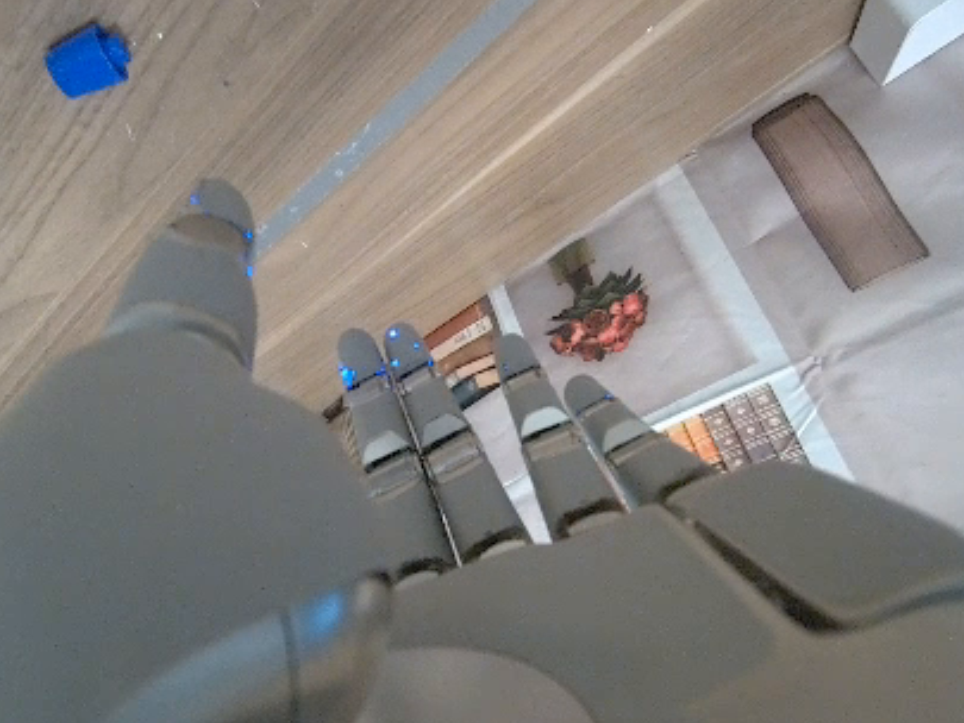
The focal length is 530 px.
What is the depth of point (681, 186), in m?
0.471
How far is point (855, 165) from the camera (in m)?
0.407
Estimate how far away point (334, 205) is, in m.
0.348
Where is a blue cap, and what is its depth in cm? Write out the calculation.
Position in the image: (91, 55)
Endpoints: (53, 79), (125, 43)
Size in the image = √((125 − 53)² + (79 − 43)²) = 80 px
Actual size ≈ 3.0 cm
Depth = focal length × actual size / size in the image = 530 × 3.0 / 80 = 19.9 cm
